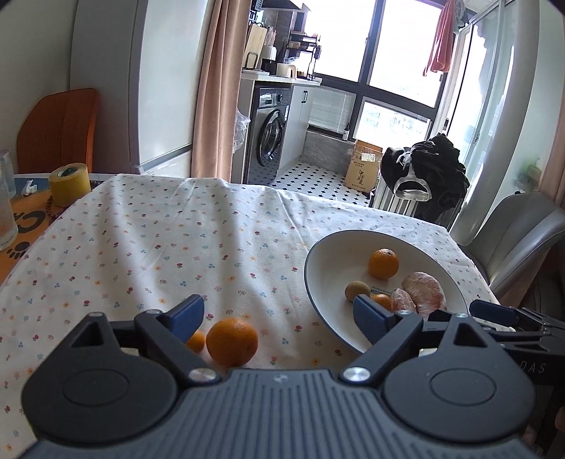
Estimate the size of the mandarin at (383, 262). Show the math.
Physical span ≈ 4.0 cm
Endpoints: (383, 248), (383, 280)
Span in the image = 280 − 248 = 32 px
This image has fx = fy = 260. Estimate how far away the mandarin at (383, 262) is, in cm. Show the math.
Depth = focal length × physical span / span in the image = 260 × 4.0 / 32 = 32.5 cm
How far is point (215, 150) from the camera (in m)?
1.15
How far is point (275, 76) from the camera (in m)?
1.50
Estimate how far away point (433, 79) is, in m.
1.87
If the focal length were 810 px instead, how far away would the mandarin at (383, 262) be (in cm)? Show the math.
Depth = focal length × physical span / span in the image = 810 × 4.0 / 32 = 101.2 cm
